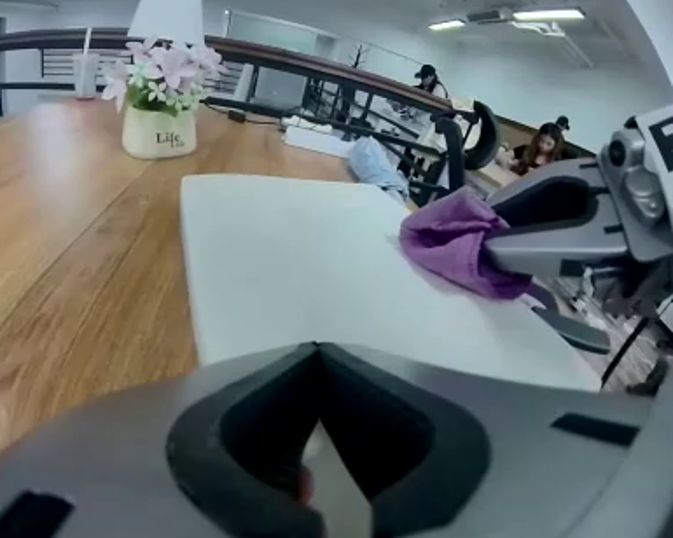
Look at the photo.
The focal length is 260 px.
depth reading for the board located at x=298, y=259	17.0cm
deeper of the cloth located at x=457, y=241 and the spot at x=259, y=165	The spot at x=259, y=165
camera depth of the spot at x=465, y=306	18.1cm
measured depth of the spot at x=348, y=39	393.0cm
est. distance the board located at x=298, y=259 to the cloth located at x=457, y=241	11.3cm
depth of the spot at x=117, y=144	33.8cm
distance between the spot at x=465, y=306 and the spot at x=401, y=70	612.4cm
